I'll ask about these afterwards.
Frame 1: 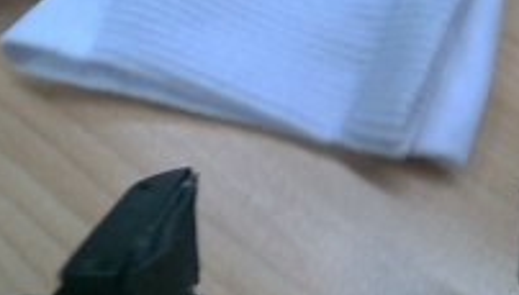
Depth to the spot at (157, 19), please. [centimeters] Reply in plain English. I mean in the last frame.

I'd say 17.5 cm.

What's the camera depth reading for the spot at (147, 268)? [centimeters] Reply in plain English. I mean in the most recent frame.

Around 7.3 cm.

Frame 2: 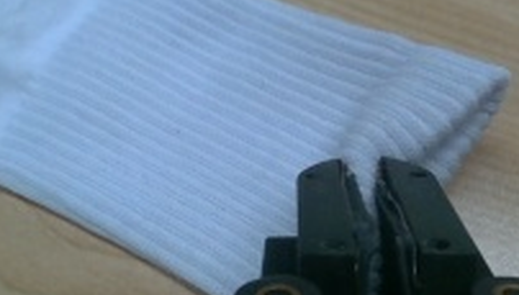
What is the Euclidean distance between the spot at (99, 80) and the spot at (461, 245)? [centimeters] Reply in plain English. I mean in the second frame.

9.4 cm

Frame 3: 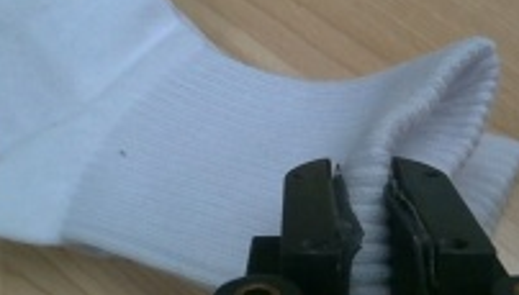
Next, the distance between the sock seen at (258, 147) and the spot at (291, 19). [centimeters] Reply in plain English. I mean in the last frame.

Estimated: 5.4 cm.

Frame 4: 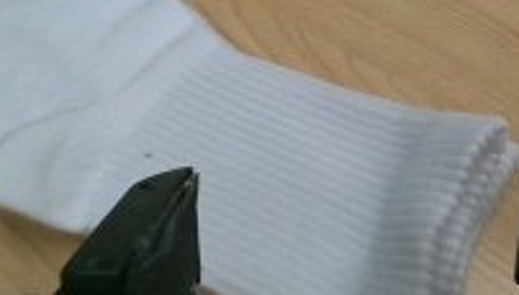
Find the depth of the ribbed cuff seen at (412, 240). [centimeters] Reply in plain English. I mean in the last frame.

Roughly 13.4 cm.

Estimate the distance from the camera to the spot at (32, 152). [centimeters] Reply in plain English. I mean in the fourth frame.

17.3 cm from the camera.

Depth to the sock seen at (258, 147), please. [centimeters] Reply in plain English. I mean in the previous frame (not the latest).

Roughly 17.6 cm from the viewpoint.

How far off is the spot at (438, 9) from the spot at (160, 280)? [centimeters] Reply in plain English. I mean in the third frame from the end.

About 9.5 cm.

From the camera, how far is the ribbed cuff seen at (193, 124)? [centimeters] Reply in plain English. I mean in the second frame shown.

About 12.1 cm from the camera.

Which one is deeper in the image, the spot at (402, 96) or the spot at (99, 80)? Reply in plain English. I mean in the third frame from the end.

That's the spot at (99, 80).

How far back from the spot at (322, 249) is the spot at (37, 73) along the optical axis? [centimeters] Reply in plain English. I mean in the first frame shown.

Around 3.2 cm deeper.

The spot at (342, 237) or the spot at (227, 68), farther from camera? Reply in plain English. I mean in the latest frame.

That would be the spot at (227, 68).

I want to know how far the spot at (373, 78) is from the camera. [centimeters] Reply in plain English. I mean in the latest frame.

The spot at (373, 78) sits about 18.4 cm away.

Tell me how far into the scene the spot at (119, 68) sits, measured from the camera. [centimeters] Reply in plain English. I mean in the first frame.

That's 17.1 cm.

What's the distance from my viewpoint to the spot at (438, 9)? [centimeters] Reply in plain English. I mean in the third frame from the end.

About 14.1 cm from the camera.

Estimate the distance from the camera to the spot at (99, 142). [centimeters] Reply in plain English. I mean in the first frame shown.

Approximately 17.7 cm.

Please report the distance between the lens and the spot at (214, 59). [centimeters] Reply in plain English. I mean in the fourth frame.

It's 18.5 cm away.

